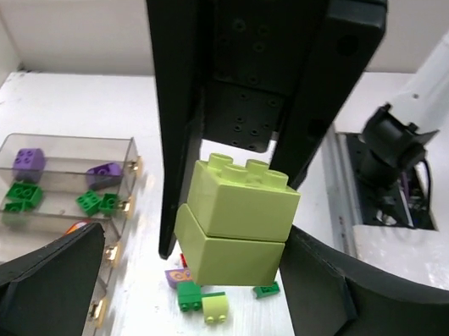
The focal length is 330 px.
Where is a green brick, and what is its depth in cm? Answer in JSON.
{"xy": [246, 201], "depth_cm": 11.2}
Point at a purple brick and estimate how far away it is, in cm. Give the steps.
Position in the image: (29, 165)
Opposite edges: (13, 165), (44, 165)
Size in pixels = 44 - 13 = 31 px
Real size ≈ 5.2 cm
Distance from the camera = focal length * real size / size in pixels = 330 * 5.2 / 31 = 55.4 cm
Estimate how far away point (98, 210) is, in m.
0.546
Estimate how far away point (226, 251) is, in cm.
11.7
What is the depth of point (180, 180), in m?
0.153
